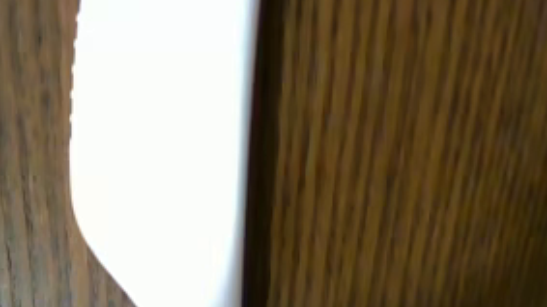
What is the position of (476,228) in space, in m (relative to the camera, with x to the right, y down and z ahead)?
(0.027, 0.010, 0.086)

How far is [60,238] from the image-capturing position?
3.22 inches

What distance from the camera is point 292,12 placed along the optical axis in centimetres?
7.7

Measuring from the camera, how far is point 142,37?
0.07 metres

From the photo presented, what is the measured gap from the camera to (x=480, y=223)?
8.6 cm

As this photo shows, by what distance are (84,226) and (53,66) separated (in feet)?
0.07

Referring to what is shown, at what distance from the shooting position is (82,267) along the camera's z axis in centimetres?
8.3

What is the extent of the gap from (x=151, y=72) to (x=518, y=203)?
0.05 m

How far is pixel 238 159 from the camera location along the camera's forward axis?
0.08 meters

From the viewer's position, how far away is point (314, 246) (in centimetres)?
8.5

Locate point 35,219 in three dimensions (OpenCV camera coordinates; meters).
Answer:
(-0.032, 0.009, 0.081)

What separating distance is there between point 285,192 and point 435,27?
2.7 centimetres

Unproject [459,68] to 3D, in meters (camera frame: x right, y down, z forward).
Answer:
(0.022, -0.010, 0.081)

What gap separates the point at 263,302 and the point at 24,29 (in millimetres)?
48

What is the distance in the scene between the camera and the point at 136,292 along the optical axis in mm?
82

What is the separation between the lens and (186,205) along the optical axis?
80 mm
